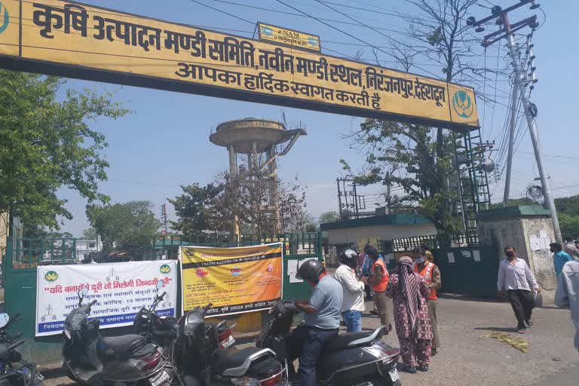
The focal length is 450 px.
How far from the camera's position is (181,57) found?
29.3ft

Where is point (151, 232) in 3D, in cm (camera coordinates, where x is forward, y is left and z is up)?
(5950, 1831, -524)

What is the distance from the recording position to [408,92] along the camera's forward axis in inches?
472

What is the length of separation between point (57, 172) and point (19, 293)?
1142 cm

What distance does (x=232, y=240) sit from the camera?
902cm

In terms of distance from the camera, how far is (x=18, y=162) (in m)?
13.4

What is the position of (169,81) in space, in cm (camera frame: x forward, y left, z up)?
(877, 234, 218)

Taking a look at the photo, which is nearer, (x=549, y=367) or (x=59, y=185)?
(x=549, y=367)

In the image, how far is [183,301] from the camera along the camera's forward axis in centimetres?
750

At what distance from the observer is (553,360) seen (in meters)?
6.31

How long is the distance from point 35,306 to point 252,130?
28.9 m

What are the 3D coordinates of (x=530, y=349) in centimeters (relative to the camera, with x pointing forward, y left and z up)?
(696, -373, -242)

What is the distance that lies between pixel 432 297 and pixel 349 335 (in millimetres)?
2868

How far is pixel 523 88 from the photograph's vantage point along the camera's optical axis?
14.8 m

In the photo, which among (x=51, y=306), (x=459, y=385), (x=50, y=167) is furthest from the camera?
(x=50, y=167)

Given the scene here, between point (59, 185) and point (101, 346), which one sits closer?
point (101, 346)

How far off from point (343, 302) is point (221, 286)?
93.7 inches

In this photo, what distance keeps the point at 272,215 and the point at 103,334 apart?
1949 centimetres

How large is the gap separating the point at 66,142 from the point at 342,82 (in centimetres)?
1165

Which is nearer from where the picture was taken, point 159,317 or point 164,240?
point 159,317

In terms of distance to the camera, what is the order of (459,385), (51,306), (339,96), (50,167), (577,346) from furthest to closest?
(50,167) → (339,96) → (51,306) → (459,385) → (577,346)

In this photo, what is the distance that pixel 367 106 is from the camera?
1111 cm

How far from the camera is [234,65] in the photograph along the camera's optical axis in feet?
31.0
